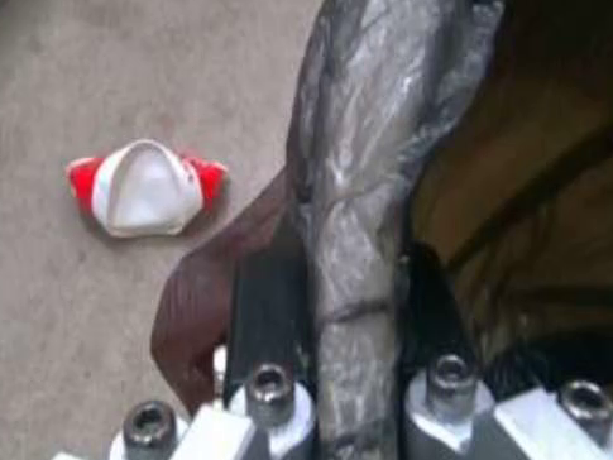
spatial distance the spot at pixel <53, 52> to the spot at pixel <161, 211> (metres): 0.299
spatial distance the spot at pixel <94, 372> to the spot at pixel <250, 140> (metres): 0.281
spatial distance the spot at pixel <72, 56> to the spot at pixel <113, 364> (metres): 0.372
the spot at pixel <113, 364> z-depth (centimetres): 52.0
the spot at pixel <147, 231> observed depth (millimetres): 590
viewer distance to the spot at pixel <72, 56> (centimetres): 76.3
